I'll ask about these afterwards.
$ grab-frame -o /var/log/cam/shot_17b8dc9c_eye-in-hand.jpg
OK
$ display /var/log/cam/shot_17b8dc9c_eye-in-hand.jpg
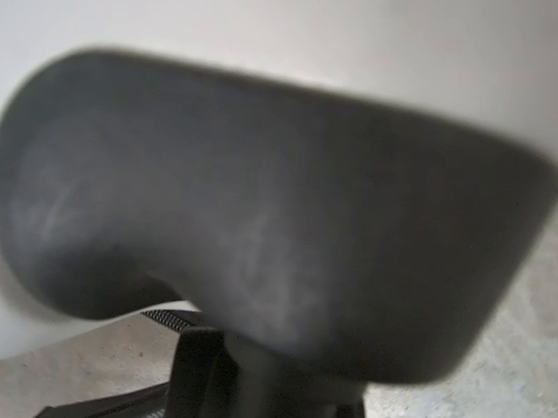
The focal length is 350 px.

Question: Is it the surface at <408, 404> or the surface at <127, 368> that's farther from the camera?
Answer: The surface at <127, 368>

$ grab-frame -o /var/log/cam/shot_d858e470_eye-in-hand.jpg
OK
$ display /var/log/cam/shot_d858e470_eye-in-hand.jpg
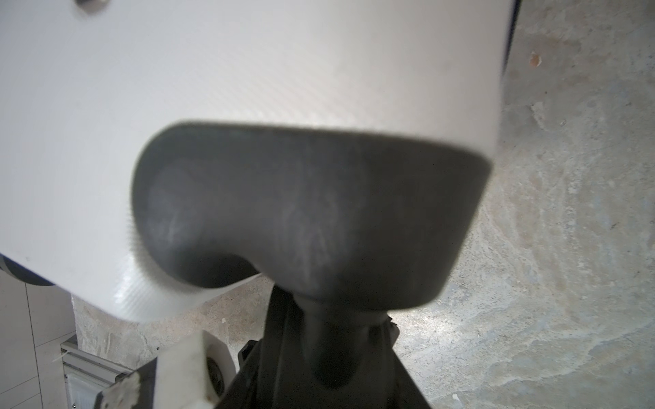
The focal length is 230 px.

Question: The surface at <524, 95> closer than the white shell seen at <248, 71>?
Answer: No

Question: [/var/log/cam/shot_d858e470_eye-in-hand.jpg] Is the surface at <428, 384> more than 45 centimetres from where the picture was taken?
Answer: No

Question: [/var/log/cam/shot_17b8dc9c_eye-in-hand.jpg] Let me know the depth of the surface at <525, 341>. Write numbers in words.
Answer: Twenty-one centimetres

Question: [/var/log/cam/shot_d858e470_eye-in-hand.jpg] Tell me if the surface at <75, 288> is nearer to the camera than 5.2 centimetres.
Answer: No

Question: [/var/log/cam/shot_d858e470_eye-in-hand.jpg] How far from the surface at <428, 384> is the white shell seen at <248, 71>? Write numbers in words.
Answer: Thirty-one centimetres

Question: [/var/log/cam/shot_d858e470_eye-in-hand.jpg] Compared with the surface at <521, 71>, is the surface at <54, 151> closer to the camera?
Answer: Yes

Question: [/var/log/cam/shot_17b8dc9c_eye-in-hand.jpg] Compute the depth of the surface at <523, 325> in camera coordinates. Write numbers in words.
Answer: Twenty-one centimetres

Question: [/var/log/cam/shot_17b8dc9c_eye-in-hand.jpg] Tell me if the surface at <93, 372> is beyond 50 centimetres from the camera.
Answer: No

